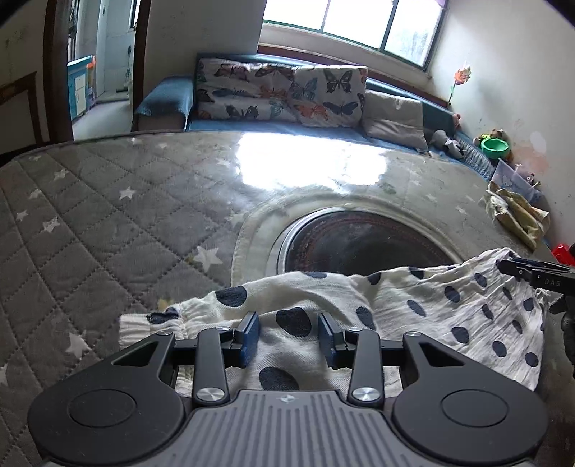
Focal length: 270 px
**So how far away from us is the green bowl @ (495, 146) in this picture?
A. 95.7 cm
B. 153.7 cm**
B

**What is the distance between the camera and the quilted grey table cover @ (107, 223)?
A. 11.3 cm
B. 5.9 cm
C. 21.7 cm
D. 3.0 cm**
C

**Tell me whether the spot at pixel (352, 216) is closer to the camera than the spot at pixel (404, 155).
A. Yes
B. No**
A

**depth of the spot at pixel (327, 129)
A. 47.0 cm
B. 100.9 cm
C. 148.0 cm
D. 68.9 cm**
C

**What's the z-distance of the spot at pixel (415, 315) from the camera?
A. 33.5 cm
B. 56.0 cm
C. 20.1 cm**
C

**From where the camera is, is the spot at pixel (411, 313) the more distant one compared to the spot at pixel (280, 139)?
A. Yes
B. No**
B

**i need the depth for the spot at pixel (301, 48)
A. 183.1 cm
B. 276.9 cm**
A

